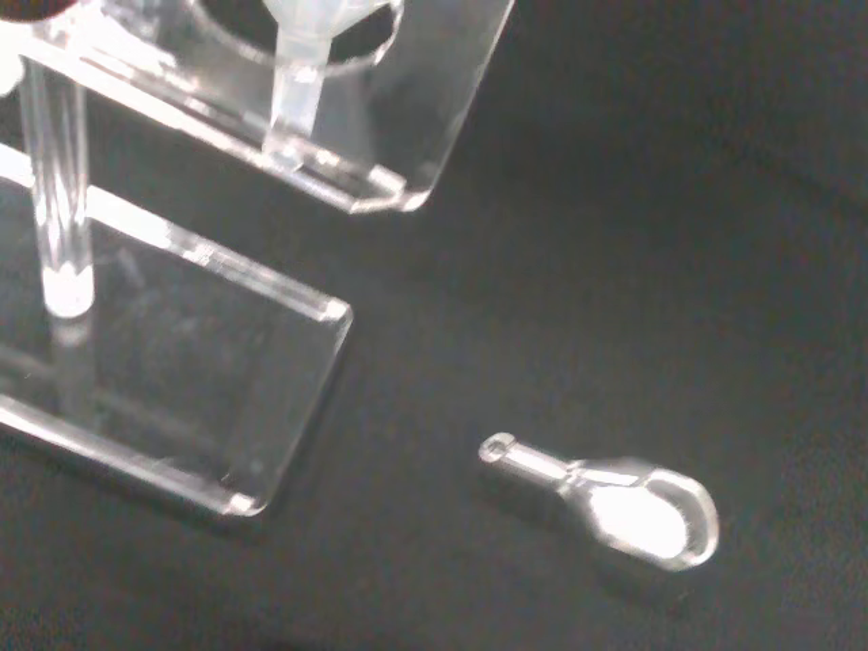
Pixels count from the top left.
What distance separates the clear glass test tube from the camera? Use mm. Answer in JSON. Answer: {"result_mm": 232}
